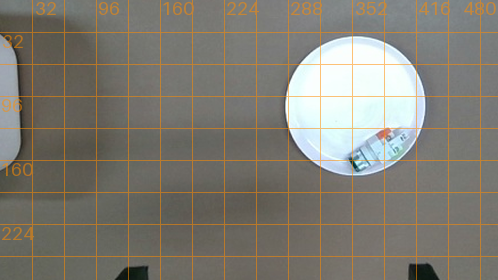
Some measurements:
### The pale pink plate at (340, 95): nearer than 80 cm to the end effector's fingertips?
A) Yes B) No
A) Yes

